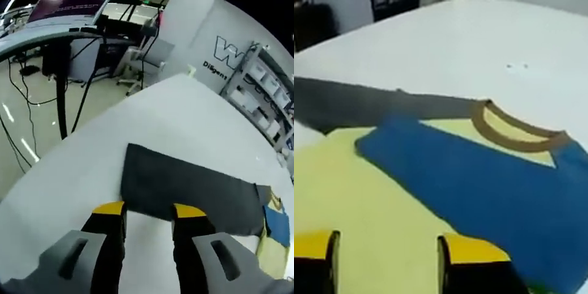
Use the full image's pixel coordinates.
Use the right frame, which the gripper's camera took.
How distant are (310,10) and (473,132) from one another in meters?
2.73

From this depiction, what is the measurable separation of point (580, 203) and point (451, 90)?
0.878 feet

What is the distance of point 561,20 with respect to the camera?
77.9cm

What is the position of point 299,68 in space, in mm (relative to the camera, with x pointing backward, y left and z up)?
(-535, 308, 170)

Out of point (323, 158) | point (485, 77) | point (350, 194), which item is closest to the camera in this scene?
point (350, 194)

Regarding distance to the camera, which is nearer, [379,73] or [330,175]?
[330,175]

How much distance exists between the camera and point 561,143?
326 millimetres

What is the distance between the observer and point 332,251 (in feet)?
0.29

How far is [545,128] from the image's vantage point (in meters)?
0.36

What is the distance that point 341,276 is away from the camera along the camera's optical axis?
0.681 feet

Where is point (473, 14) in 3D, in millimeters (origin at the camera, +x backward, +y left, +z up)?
(-809, -119, 411)

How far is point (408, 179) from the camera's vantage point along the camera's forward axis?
0.966 feet

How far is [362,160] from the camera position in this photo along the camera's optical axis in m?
0.32

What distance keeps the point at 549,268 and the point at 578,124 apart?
22.8 cm

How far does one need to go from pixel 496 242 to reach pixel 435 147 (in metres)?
0.14

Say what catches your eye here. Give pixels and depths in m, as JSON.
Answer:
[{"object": "brown collar", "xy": [517, 127], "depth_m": 0.357}, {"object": "blue sleeve", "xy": [485, 186], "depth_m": 0.284}, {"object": "yellow garment", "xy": [328, 199], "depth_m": 0.272}]

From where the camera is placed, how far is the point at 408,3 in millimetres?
2275

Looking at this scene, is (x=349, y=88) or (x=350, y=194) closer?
(x=350, y=194)
